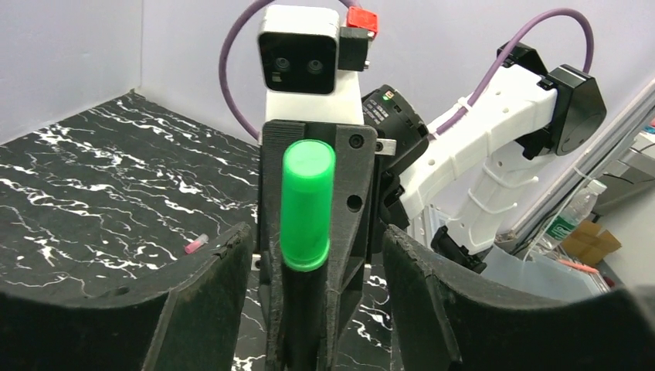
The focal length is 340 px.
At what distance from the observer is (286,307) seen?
0.388 ft

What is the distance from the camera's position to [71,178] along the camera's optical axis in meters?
0.537

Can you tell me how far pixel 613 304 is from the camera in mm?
36

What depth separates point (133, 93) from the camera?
807 mm

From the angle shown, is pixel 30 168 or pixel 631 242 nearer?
pixel 30 168

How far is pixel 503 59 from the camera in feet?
1.107

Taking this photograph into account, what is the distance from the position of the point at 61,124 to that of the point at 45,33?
0.161 meters

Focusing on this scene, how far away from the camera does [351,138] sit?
17.6cm

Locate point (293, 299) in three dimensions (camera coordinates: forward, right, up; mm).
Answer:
(113, -10, -38)

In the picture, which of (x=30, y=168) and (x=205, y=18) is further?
(x=205, y=18)

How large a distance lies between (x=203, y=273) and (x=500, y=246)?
2.984 feet

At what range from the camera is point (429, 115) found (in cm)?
74.8

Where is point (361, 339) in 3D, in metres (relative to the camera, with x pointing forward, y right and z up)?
(0.492, 0.060, -0.223)

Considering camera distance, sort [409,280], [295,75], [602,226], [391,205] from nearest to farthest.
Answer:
[409,280] → [295,75] → [391,205] → [602,226]

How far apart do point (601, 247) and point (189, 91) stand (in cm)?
290.4

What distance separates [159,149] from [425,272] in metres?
0.693

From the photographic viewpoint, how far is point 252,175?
0.715 m

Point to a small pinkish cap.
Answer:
[196, 244]
